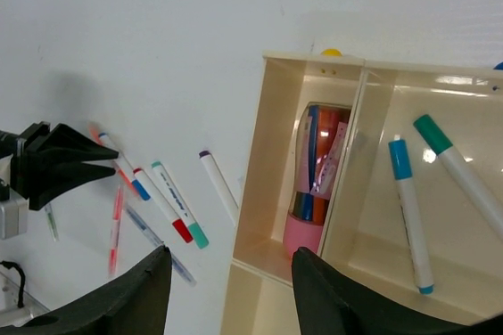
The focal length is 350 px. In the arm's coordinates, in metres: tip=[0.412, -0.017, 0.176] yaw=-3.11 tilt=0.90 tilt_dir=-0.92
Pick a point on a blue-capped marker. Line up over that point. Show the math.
Blue-capped marker: pixel (397, 147)
Going straight down, the gripper lands at: (332, 211)
Gap right in the image ≈ 0.026 m
Gap up in the image ≈ 0.043 m
Image right, in the arm's axes = (cos(yaw), sin(yaw)) = (cos(-3.11), sin(-3.11)) = (-1.000, -0.032)
Image up, in the arm's axes = (-sin(yaw), cos(yaw)) = (0.032, -1.000)
Move = gap right · image right + gap up · image up = 0.026 · (-1.000, -0.032) + 0.043 · (0.032, -1.000) = (-0.025, -0.044) m
Target = tip + move = (0.412, -0.017) + (-0.025, -0.044) = (0.387, -0.061) m
Length of the move = √((-0.025)² + (-0.044)²) = 0.051 m
Already lined up (within 0.02 m)? 0.051 ≥ 0.02, so no
